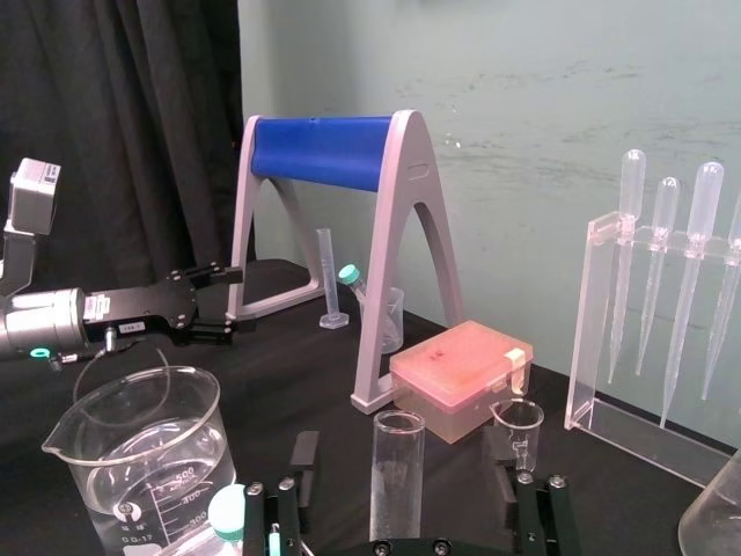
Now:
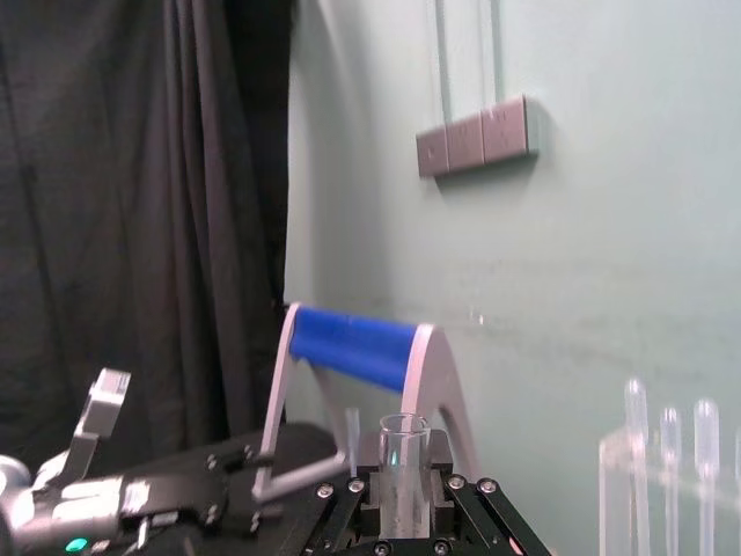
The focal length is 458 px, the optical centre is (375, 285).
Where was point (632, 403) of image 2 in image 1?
[630, 173]
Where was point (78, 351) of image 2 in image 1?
hidden
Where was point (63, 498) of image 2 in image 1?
[15, 307]
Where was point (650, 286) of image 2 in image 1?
[645, 86]
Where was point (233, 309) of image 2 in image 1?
[187, 142]
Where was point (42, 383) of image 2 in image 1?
out of view
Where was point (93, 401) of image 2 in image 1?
[16, 189]
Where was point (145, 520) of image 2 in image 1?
[110, 328]
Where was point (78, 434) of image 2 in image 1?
[8, 231]
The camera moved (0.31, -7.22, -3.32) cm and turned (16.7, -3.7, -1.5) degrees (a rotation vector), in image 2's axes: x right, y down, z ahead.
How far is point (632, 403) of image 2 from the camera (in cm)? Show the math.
In image 1: (630, 173)
Lens distortion: small
Without the rotation = (630, 173) rotated by (-16.7, 3.7, 1.5) degrees = (664, 314)
Parallax in y = 314 − 403 = -89 px
Pixels from centre = 314 − 285 = 29 px
Depth = (focal length × move down − pixels from centre × move ahead) / parallax = (458 × (-7.22) − 29 × (-3.32)) / (-89) = (-3306.76 − (-96.28)) / (-89) = -3210.48 / (-89) = 36.1 cm
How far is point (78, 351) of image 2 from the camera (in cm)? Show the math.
In image 1: hidden, so can't triangulate
Estimated depth ≈ 114.8 cm
